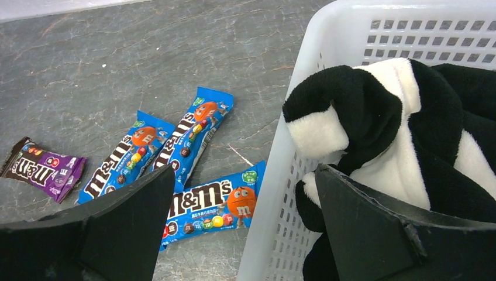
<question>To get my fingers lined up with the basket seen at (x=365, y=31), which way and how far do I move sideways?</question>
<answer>Should be 10.6 centimetres right.</answer>
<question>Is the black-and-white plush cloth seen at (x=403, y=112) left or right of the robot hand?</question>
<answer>right</answer>
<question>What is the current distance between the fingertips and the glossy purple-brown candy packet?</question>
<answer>The fingertips are 30.8 centimetres from the glossy purple-brown candy packet.</answer>
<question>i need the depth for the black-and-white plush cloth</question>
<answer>It's 17.6 centimetres away.</answer>
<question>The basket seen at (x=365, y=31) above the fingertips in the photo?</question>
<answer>Yes.</answer>
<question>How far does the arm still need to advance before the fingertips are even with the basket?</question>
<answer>I'd say 13.2 centimetres.</answer>
